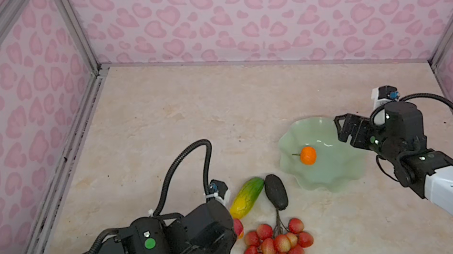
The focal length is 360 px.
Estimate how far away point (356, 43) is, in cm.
121.9
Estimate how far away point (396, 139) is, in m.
0.676
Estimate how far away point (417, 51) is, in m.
1.242
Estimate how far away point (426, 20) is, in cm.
114.4
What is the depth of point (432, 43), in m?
1.221
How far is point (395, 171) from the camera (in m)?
0.655
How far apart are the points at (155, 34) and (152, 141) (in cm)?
36.5
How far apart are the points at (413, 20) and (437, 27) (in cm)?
9.2
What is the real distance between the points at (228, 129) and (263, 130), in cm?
10.6
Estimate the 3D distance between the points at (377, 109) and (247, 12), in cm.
54.2
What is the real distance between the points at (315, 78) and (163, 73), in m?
0.519
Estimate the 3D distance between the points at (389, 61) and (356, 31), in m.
0.184
